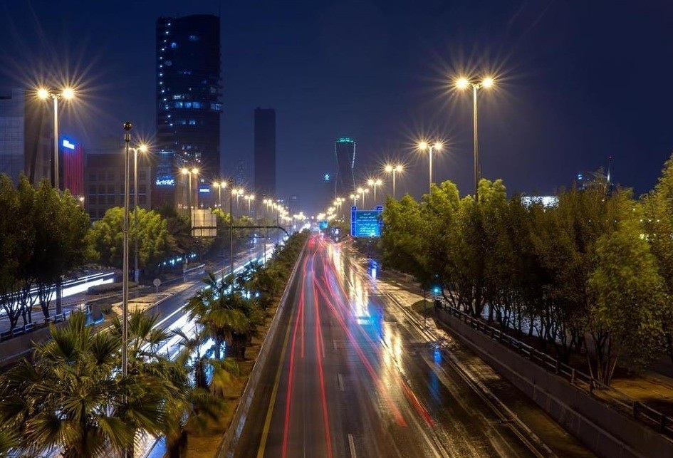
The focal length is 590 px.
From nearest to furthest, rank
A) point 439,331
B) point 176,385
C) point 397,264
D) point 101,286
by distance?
1. point 176,385
2. point 439,331
3. point 397,264
4. point 101,286

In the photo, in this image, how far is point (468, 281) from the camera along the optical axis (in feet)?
104

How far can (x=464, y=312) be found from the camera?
3528 centimetres

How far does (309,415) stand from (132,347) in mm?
5894

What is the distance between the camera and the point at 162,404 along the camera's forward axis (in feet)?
31.9

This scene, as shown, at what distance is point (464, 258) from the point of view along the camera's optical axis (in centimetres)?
2786

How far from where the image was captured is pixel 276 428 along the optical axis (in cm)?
1569

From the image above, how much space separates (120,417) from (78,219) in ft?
76.8

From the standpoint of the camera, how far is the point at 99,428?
8781 millimetres

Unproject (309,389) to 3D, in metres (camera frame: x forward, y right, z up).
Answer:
(19.78, -0.91, -5.39)

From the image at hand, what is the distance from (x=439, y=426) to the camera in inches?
631

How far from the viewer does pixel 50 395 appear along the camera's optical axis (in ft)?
29.5

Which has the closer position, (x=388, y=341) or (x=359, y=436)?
(x=359, y=436)

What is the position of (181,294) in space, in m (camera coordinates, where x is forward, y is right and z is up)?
(51.56, -13.55, -5.72)

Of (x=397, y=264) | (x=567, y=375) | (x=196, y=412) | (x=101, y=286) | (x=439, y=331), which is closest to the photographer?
(x=196, y=412)

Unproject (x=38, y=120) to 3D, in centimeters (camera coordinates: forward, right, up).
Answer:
(6750, -3400, 1245)

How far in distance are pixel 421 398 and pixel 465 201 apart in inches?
619

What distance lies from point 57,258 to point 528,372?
2206 centimetres

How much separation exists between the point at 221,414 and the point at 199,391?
117 centimetres

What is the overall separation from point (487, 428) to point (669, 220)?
23.0 ft

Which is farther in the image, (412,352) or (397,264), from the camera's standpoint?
(397,264)

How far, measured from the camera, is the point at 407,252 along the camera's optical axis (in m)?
41.1

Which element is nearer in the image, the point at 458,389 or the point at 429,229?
the point at 458,389
